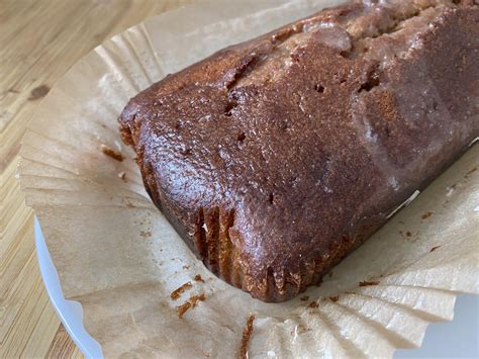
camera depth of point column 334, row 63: 17.2 in
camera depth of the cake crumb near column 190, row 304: 16.3 in
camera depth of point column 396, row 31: 18.1 in
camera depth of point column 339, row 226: 15.8 in
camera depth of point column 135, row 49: 21.5 in
